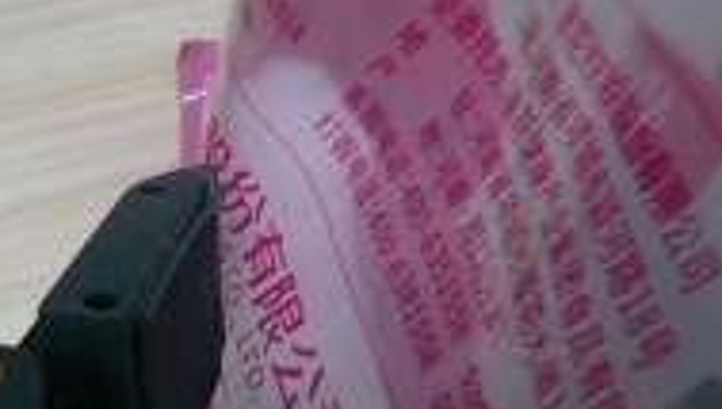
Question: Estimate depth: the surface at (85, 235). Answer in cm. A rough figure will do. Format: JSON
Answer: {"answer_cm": 18}

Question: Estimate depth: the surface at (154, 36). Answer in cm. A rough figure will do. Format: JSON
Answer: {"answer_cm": 21}

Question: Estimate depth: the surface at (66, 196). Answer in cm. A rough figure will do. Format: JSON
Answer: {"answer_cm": 18}

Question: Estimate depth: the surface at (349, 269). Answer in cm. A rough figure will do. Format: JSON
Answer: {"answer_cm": 10}

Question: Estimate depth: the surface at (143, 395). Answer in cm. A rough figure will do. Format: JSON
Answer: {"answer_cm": 7}

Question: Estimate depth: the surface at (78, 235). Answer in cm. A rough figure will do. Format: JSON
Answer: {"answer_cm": 18}

